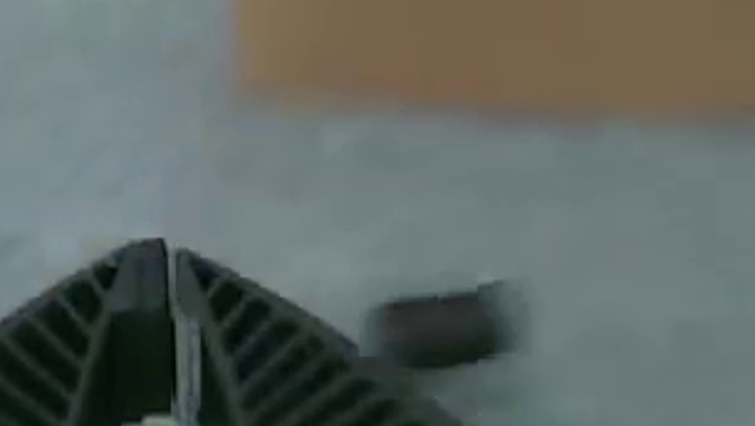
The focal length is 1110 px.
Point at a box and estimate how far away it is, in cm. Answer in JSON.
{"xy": [538, 18], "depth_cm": 32.6}
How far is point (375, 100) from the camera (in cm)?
35.2
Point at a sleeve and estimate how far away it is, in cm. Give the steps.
Position in the image: (436, 328)
Endpoints: (435, 293), (448, 366)
Span in pixels = √((448 - 435)² + (366 - 293)²) = 74 px
Physical span ≈ 1.8 cm
Depth = focal length · physical span / span in pixels = 1110 · 1.8 / 74 = 27.0 cm
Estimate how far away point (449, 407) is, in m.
0.28
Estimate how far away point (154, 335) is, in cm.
11.8
